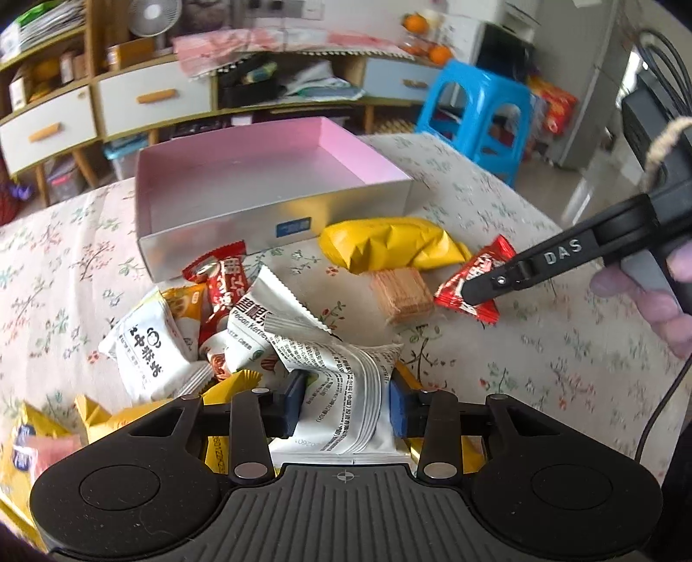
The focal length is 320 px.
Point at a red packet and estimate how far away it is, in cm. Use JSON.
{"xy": [496, 254], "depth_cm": 21.3}
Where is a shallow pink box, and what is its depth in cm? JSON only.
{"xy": [263, 184], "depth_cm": 34.1}
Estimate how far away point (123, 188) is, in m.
0.32
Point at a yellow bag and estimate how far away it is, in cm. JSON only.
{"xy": [368, 244], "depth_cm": 23.5}
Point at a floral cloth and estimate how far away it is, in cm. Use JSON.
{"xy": [580, 356], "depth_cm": 23.5}
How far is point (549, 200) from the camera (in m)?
1.31
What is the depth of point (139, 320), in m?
0.17
